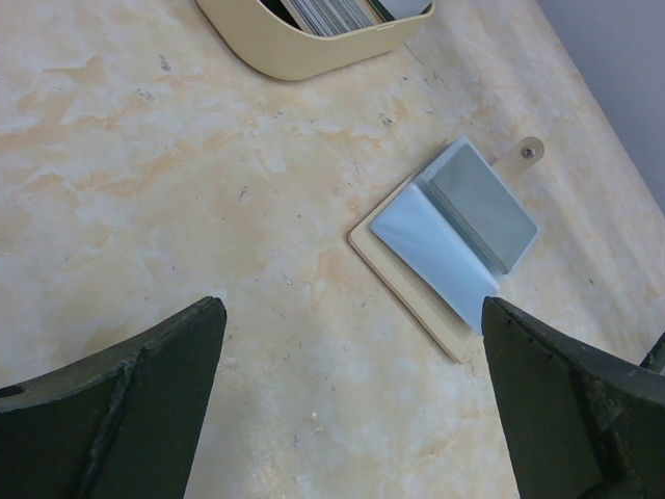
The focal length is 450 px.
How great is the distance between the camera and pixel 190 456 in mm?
121

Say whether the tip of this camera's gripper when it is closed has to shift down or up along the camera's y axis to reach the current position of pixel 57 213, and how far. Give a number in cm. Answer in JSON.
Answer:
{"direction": "up", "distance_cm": 3.4}

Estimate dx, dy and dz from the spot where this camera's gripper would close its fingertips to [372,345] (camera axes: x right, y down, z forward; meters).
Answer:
(0.016, 0.033, 0.095)

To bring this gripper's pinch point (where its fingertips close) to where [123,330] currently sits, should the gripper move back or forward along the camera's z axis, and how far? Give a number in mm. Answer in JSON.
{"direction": "forward", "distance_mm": 34}

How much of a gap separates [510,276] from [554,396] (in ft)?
0.752

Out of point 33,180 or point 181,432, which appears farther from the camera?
point 33,180

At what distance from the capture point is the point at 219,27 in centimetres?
25.9

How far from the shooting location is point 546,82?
53.5 cm

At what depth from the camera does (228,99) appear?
257 mm

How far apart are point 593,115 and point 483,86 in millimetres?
248

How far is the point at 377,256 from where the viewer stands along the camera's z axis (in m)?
0.266

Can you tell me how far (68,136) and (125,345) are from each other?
5.51 inches

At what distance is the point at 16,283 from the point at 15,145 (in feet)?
0.197

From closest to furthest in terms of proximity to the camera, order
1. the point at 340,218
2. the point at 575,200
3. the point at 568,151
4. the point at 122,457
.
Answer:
the point at 122,457
the point at 340,218
the point at 575,200
the point at 568,151

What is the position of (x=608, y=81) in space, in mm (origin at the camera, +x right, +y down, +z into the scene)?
(415, -252, 652)

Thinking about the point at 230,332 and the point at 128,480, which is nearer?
the point at 128,480

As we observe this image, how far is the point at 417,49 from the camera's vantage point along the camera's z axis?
396mm

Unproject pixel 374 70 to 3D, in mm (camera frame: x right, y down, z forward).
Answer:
(33, -139, 347)

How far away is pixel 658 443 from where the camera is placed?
2.42 inches

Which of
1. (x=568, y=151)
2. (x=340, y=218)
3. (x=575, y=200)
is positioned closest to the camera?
(x=340, y=218)

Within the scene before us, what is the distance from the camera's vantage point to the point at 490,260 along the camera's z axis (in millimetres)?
304

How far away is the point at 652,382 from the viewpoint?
78mm

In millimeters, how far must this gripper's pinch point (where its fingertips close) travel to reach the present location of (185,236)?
101

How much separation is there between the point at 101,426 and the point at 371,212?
216 mm

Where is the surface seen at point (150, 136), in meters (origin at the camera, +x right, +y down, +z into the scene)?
(-0.089, -0.055, 0.222)

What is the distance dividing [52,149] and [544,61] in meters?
0.570

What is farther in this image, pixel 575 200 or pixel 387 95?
pixel 575 200
